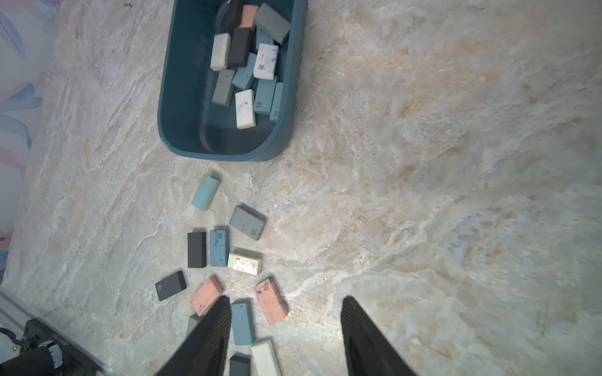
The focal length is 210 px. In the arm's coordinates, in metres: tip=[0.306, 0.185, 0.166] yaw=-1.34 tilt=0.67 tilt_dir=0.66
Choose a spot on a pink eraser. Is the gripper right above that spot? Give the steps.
Pink eraser: pixel (274, 310)
Where the gripper would land: (331, 254)
Error right in the image ≈ -0.065 m
Error up in the image ≈ -0.060 m
Image right, in the arm's axes = (cos(yaw), sin(yaw)) = (cos(-1.34), sin(-1.34)) = (0.229, -0.973)
Image up, in the arm's axes = (-sin(yaw), cos(yaw)) = (0.973, 0.229)
Move = error right × image right + error up × image up = -0.065 × (0.229, -0.973) + (-0.060) × (0.973, 0.229) = (-0.073, 0.050) m
Goal = tip + move = (0.306, 0.185) + (-0.073, 0.050) = (0.233, 0.235) m
Length of the move = √((-0.073)² + 0.050²) = 0.088 m
Lined up (within 0.02 m)? 0.088 ≥ 0.02, so no
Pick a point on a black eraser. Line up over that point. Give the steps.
Black eraser: pixel (243, 33)
Where the gripper would land: (331, 254)
Error right in the image ≈ -0.103 m
Error up in the image ≈ 0.261 m
Image right, in the arm's axes = (cos(yaw), sin(yaw)) = (cos(-1.34), sin(-1.34)) = (0.229, -0.973)
Image up, in the arm's axes = (-sin(yaw), cos(yaw)) = (0.973, 0.229)
Move = error right × image right + error up × image up = -0.103 × (0.229, -0.973) + 0.261 × (0.973, 0.229) = (0.230, 0.160) m
Goal = tip + move = (0.306, 0.185) + (0.230, 0.160) = (0.536, 0.345) m
Length of the move = √(0.230² + 0.160²) = 0.280 m
Lined up already (within 0.02 m)? 0.280 ≥ 0.02, so no
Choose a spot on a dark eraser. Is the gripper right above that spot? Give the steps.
Dark eraser: pixel (170, 285)
Where the gripper would land: (331, 254)
Error right in the image ≈ -0.224 m
Error up in the image ≈ -0.049 m
Image right, in the arm's axes = (cos(yaw), sin(yaw)) = (cos(-1.34), sin(-1.34)) = (0.229, -0.973)
Image up, in the arm's axes = (-sin(yaw), cos(yaw)) = (0.973, 0.229)
Move = error right × image right + error up × image up = -0.224 × (0.229, -0.973) + (-0.049) × (0.973, 0.229) = (-0.099, 0.207) m
Goal = tip + move = (0.306, 0.185) + (-0.099, 0.207) = (0.207, 0.392) m
Length of the move = √((-0.099)² + 0.207²) = 0.229 m
Lined up (within 0.02 m)? 0.229 ≥ 0.02, so no
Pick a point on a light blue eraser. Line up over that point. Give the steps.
Light blue eraser: pixel (210, 183)
Where the gripper would land: (331, 254)
Error right in the image ≈ -0.157 m
Error up in the image ≈ 0.082 m
Image right, in the arm's axes = (cos(yaw), sin(yaw)) = (cos(-1.34), sin(-1.34)) = (0.229, -0.973)
Image up, in the arm's axes = (-sin(yaw), cos(yaw)) = (0.973, 0.229)
Move = error right × image right + error up × image up = -0.157 × (0.229, -0.973) + 0.082 × (0.973, 0.229) = (0.044, 0.172) m
Goal = tip + move = (0.306, 0.185) + (0.044, 0.172) = (0.350, 0.357) m
Length of the move = √(0.044² + 0.172²) = 0.178 m
Lined up already (within 0.02 m)? 0.178 ≥ 0.02, so no
